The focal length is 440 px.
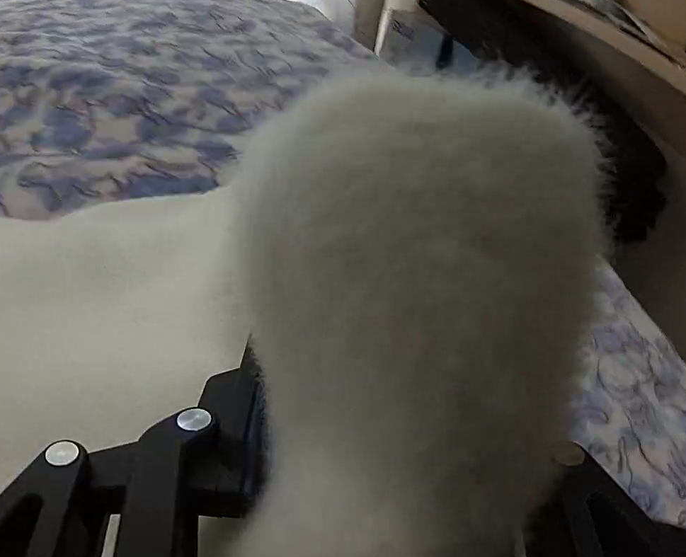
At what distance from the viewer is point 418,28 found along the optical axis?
1091 millimetres

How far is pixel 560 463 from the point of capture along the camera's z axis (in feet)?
0.235

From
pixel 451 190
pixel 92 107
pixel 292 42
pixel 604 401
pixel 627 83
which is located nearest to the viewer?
pixel 451 190

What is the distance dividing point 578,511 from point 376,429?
40 millimetres

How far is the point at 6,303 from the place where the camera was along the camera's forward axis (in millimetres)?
206

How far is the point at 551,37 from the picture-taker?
2.986ft

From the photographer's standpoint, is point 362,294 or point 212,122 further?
point 212,122

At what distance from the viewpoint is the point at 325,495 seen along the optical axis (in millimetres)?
67

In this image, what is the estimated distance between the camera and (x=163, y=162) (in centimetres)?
37.0

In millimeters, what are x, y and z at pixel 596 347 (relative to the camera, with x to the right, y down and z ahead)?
(231, 69, 346)

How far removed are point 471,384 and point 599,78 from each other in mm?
1154

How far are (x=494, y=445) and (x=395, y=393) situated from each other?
2.1cm

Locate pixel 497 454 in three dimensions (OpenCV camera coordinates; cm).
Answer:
(2.7, 3.1, 6.8)

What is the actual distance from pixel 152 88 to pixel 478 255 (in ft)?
1.657

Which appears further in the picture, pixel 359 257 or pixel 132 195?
pixel 132 195

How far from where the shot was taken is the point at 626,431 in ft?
0.915

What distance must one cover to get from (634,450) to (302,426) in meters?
0.325

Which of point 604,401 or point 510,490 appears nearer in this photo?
point 510,490

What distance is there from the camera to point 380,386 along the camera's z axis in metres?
0.067

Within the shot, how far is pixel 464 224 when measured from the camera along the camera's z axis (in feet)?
0.209

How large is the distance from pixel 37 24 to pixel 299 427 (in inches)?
32.61

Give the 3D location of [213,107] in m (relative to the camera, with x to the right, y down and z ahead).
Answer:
(-0.148, -0.195, 0.455)

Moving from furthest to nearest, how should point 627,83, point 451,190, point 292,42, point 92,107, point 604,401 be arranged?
point 627,83 → point 292,42 → point 92,107 → point 604,401 → point 451,190
